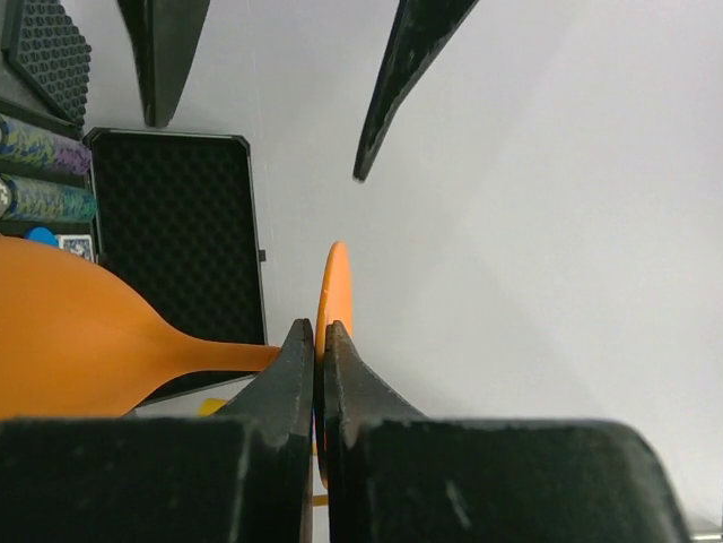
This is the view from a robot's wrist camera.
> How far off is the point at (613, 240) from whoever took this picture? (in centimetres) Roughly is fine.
76 centimetres
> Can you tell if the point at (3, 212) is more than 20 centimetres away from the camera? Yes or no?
yes
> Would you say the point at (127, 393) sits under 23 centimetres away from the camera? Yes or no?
yes
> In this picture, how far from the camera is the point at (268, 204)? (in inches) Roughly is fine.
28 inches
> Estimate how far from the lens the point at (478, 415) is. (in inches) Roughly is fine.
32 inches
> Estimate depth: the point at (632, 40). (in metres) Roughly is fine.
0.70 metres
